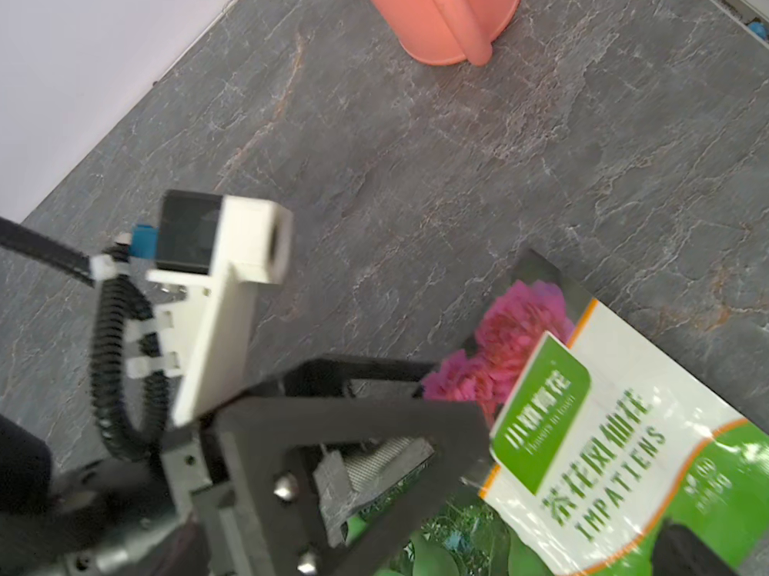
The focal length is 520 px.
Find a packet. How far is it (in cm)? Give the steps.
Location: (623, 452)
Opposite edges: (525, 542), (671, 359)
Apparent span = sqrt((671 - 525)^2 + (542 - 359)^2) = 234 px
Actual span ≈ 10.1 cm
Depth = focal length * actual span / apparent span = 520 * 10.1 / 234 = 22.4 cm
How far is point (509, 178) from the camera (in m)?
0.309
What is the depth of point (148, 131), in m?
0.496
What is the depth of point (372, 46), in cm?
39.0
